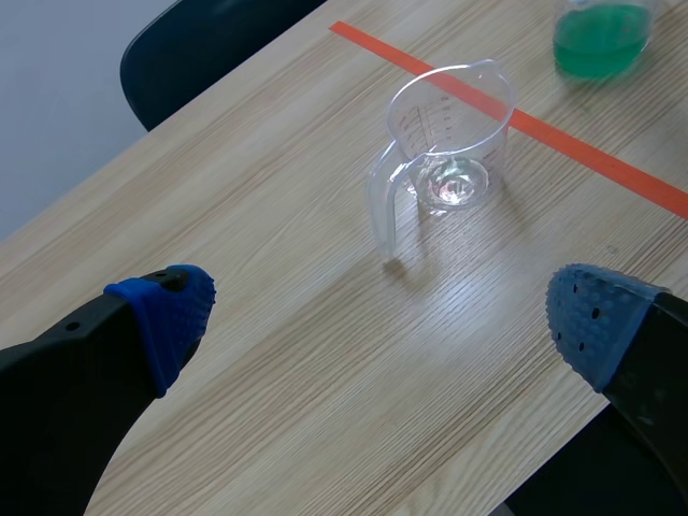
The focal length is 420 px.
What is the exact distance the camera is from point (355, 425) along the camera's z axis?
0.300m

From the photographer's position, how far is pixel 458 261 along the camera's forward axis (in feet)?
1.109

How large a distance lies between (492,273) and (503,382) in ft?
0.274

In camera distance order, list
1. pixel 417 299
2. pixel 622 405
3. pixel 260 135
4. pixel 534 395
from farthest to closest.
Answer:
pixel 260 135 > pixel 417 299 > pixel 534 395 > pixel 622 405

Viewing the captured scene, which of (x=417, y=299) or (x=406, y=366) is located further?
(x=417, y=299)

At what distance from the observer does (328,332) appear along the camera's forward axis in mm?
343

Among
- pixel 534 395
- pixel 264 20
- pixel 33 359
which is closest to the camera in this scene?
pixel 33 359

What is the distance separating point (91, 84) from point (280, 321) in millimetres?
777

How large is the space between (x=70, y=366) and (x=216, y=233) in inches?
15.20

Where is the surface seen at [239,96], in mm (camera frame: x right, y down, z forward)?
(-143, -224, 553)

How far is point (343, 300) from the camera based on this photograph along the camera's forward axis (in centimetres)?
35.3

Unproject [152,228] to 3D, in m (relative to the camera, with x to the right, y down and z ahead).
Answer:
(-0.221, -0.043, 0.476)

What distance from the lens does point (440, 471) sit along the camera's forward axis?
27.0 centimetres

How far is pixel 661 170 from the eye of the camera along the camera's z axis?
1.056 feet

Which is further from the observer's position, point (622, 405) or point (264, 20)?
point (264, 20)

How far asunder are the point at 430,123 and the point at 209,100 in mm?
352

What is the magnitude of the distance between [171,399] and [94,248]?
9.43 inches

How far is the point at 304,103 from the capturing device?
1.650ft

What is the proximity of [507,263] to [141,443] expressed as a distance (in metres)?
0.330

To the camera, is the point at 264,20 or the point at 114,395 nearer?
the point at 114,395

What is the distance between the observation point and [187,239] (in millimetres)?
449

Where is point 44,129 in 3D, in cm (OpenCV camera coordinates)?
(-52.8, -23.9, 72.8)

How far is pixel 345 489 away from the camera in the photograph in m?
0.281
